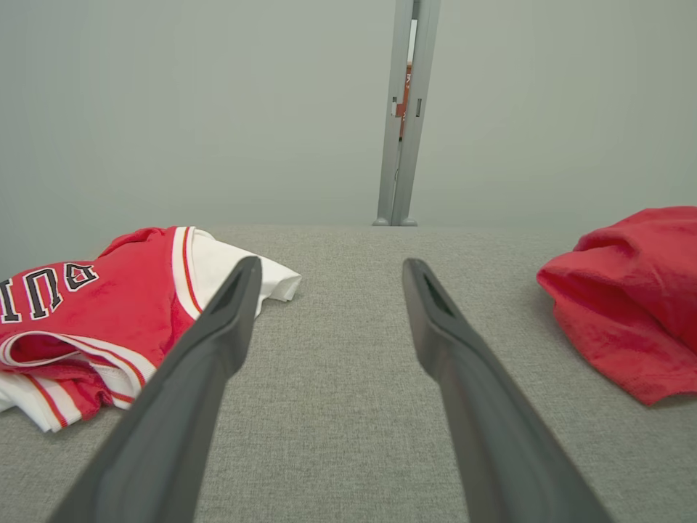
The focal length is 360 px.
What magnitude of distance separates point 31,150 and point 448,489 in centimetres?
90.3

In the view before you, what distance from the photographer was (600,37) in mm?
677

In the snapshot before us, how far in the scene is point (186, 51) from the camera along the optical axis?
0.605 m

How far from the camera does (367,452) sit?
0.212 m

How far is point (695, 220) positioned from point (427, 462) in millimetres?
262

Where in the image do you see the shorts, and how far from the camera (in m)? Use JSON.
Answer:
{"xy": [655, 290], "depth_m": 0.248}

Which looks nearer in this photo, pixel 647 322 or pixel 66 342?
pixel 66 342

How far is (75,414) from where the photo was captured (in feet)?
0.666

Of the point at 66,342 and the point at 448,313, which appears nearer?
the point at 448,313

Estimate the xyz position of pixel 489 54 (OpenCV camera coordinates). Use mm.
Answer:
(268, -393, 673)

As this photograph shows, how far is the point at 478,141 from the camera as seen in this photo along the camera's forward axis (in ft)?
2.481

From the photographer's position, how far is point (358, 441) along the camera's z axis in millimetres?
217

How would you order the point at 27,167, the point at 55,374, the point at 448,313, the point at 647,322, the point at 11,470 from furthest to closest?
the point at 27,167 > the point at 647,322 > the point at 55,374 > the point at 11,470 > the point at 448,313

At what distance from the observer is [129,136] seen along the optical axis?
2.173ft

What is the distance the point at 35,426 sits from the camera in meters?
0.207

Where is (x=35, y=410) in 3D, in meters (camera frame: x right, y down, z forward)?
(-0.192, 0.092, 0.199)

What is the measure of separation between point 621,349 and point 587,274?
5.9 centimetres

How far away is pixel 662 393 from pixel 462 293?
0.153 metres
